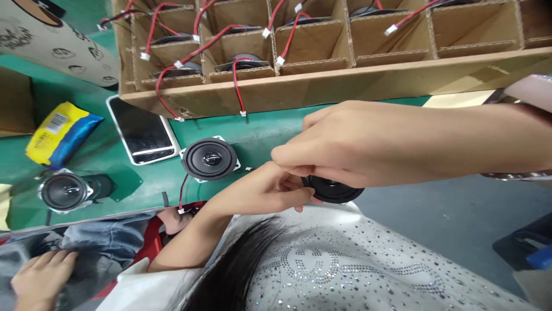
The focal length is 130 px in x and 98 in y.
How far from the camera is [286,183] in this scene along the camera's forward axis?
0.174m

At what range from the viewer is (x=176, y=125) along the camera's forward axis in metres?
0.208

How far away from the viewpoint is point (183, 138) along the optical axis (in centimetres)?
20.7

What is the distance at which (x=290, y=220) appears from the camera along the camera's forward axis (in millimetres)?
228

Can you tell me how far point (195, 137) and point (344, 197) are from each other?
0.231 meters

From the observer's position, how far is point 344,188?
0.157 m

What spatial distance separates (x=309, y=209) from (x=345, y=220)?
2.32 inches

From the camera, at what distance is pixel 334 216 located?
0.226 m

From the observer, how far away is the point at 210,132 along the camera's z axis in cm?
20.5

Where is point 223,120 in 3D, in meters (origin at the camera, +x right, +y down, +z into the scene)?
(-0.079, -0.071, 0.204)

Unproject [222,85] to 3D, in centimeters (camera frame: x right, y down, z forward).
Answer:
(-5.1, -8.9, 12.9)

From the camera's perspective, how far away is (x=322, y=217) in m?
0.229

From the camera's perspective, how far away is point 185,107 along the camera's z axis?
0.551 ft

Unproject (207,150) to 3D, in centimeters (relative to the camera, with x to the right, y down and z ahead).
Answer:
(-8.8, -1.0, 17.4)
